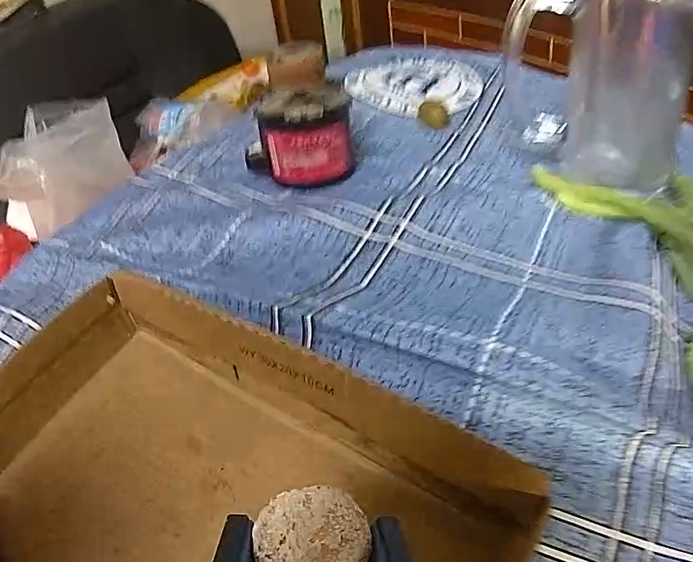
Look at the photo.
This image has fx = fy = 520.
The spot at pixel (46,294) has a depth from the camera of 259 millimeters.
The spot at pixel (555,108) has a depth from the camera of 409 millimeters.
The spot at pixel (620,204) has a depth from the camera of 283 millimeters.
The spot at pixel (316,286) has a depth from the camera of 252 millimeters.
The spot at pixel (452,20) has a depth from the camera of 907 millimeters.
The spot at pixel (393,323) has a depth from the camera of 215 millimeters.
